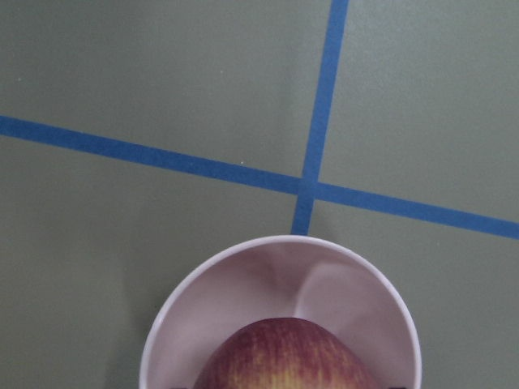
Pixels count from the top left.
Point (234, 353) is 64mm above the table.
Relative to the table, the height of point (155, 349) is 49mm.
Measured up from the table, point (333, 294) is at 21mm.
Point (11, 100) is 0mm above the table.
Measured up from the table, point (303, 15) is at 0mm.
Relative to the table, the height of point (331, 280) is 25mm.
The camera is 211mm above the table.
